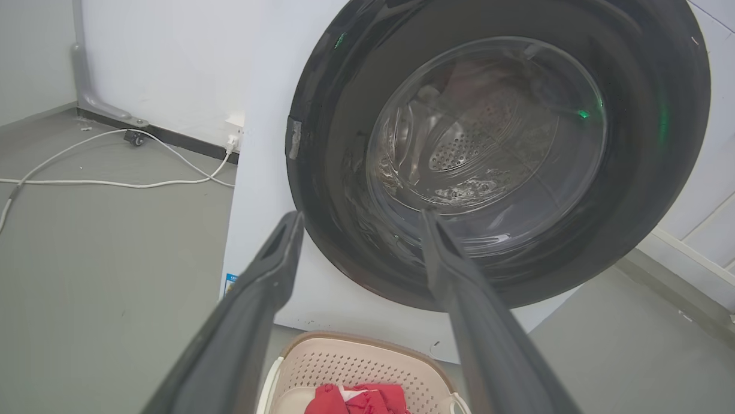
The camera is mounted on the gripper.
> Point to the basket, then give the depth in centimetres.
(358, 362), 53.1cm
> the point at (652, 109) vs the point at (148, 161), which is further away
Answer in a sentence.
The point at (148, 161) sits farther back.
> How far back from the lens is the point at (399, 187)? Tell me briefly.
45.4cm from the camera.
